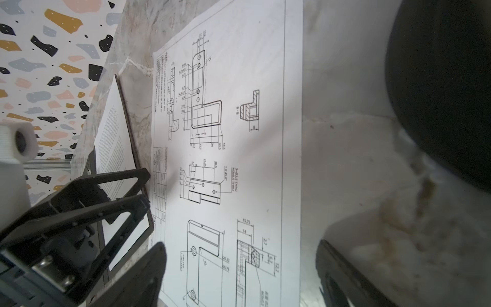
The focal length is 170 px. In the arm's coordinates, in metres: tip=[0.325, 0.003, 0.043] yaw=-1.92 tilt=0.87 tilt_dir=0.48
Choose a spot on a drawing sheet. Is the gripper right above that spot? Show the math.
Drawing sheet: pixel (225, 173)
Going straight down, the gripper lands at: (268, 234)
Gap right in the image: about -0.039 m
Gap up in the image: about 0.037 m
Image right, in the arm's axes = (cos(yaw), sin(yaw)) = (cos(-1.92), sin(-1.92)) = (-0.342, -0.940)
Image up, in the arm's axes = (-sin(yaw), cos(yaw)) = (0.940, -0.342)
Move = gap right * image right + gap up * image up = -0.039 * (-0.342, -0.940) + 0.037 * (0.940, -0.342) = (0.048, 0.024) m
Goal = tip + move = (0.325, 0.003) + (0.048, 0.024) = (0.373, 0.027) m
Distance to move = sqrt(0.048^2 + 0.024^2) = 0.054 m
Lined up (within 0.02 m)? 0.054 >= 0.02, so no
